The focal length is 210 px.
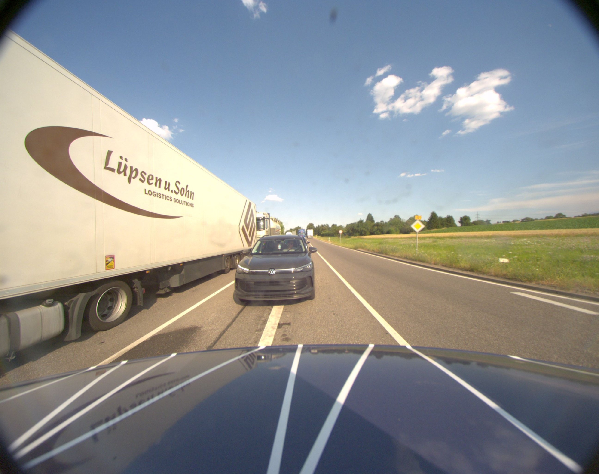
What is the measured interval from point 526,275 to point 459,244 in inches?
551

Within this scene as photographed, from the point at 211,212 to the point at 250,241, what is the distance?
17.9 feet

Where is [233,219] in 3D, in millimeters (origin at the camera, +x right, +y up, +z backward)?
(-3221, 951, -10054)

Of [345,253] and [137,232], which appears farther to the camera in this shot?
[345,253]

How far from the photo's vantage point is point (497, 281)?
674 cm

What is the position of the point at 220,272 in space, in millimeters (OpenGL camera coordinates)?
(-3290, -1343, -8661)

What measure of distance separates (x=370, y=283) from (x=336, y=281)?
1.17 m

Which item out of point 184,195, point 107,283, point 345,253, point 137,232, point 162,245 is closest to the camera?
point 107,283

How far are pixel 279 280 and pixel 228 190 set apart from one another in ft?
21.9

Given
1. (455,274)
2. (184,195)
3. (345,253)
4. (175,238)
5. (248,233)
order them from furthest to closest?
(345,253), (248,233), (455,274), (184,195), (175,238)

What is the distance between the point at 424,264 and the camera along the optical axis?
10497 mm

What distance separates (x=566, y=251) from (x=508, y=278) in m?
7.33

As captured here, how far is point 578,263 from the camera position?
7782mm

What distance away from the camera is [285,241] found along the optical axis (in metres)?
6.22

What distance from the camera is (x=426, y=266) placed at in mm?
10092

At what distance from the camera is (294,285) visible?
4.27 m

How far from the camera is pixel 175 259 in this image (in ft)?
18.0

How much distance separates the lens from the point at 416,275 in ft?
27.8

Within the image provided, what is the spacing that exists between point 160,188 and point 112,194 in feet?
4.40

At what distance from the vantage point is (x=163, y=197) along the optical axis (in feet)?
16.6

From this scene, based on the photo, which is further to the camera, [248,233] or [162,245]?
[248,233]

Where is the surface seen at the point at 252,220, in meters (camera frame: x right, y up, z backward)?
(-3.16, 1.21, -13.94)

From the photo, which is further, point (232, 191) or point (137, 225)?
point (232, 191)
